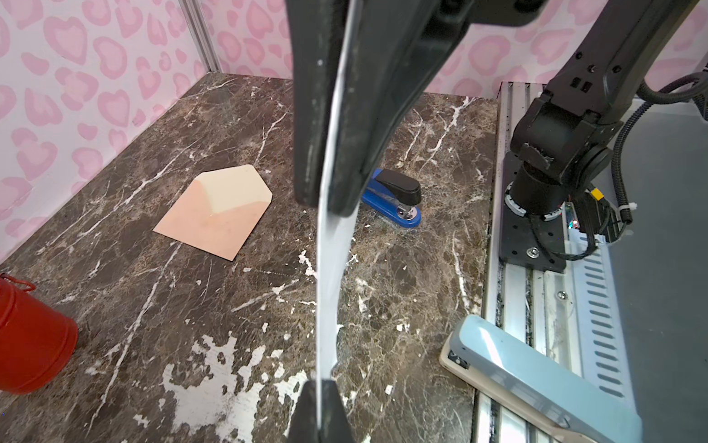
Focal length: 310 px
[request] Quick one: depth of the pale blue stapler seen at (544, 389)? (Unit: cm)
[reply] 27.2cm
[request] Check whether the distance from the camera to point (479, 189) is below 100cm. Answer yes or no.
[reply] yes
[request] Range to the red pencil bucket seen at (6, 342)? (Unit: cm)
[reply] 27.5cm
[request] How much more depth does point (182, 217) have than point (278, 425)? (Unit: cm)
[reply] 16.8cm
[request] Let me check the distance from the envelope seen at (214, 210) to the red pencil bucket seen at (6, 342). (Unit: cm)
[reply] 27.7cm
